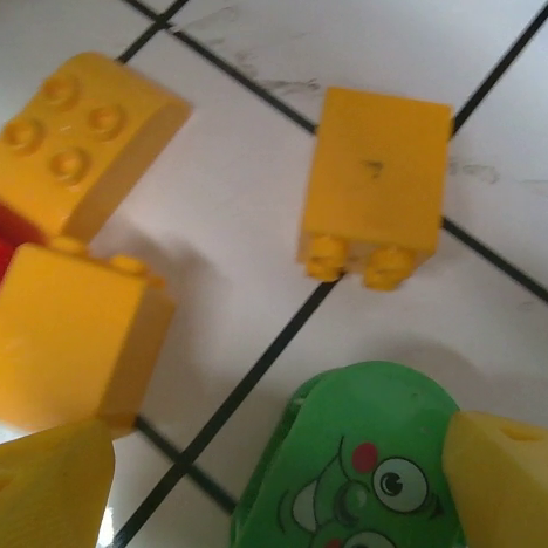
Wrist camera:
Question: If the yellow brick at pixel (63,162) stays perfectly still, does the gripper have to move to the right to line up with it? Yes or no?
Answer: No

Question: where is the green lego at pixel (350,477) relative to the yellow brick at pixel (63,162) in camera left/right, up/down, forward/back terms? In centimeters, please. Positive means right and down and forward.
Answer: [7.1, 7.0, -3.3]

